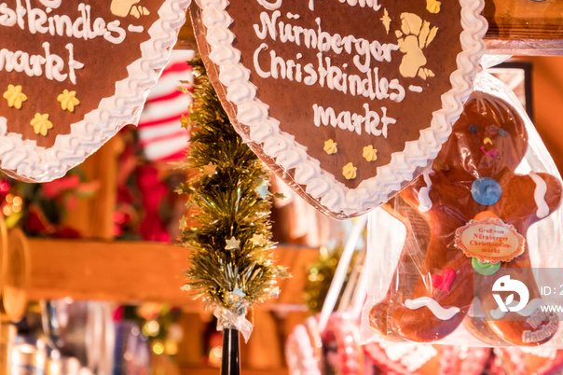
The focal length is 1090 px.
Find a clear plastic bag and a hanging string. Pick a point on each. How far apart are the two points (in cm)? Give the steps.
Clear plastic bag: pixel (473, 237), depth ≈ 107.6 cm
Hanging string: pixel (341, 272), depth ≈ 137.8 cm
Gap in the image plane ≈ 14.6 cm
Depth gap = 137.8 − 107.6 = 30.2 cm
Straight-line distance = √(gap in the image plane² + depth gap²) = √(14.6² + 30.2²) = 33.5 cm
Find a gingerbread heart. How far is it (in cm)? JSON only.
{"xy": [335, 48], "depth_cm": 97.1}
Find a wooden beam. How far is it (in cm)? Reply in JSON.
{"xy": [139, 272], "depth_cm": 192.5}
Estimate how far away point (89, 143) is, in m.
0.882
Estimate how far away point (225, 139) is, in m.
1.093
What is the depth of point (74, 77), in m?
0.883
